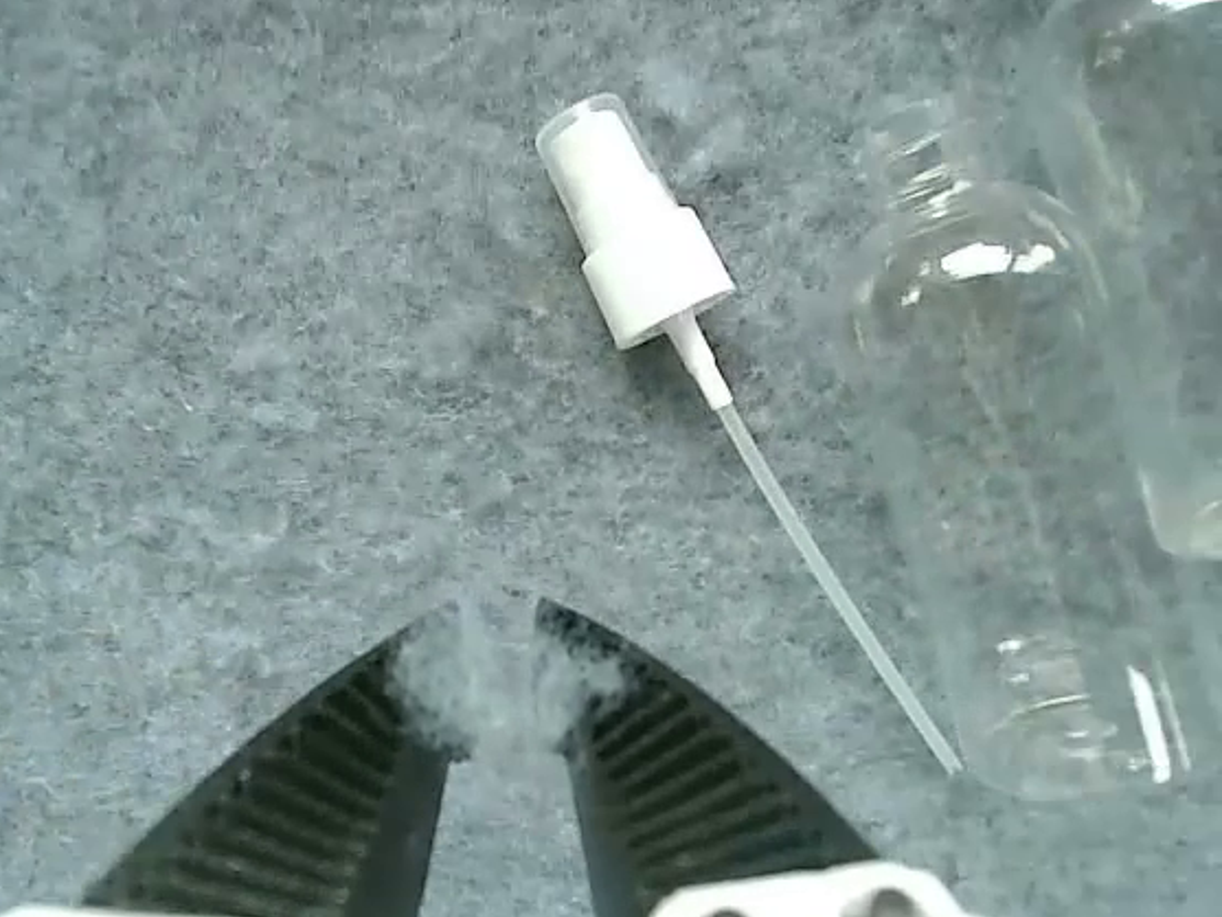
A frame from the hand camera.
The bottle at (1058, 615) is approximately 4 centimeters in width.
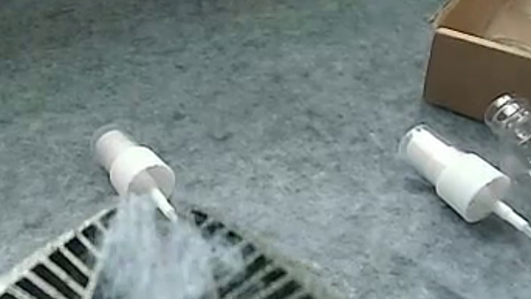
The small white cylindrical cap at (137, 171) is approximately 2 centimeters in width.
